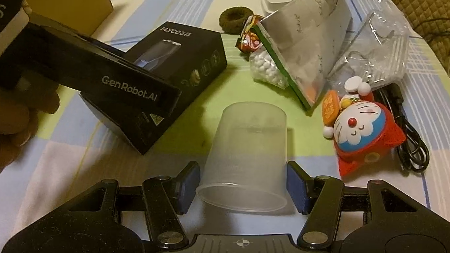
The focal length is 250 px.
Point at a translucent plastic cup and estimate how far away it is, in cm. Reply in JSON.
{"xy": [243, 176], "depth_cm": 12.3}
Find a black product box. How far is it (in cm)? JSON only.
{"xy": [187, 57], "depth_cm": 20.5}
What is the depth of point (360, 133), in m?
0.14
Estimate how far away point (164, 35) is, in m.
0.23
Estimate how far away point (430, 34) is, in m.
0.62
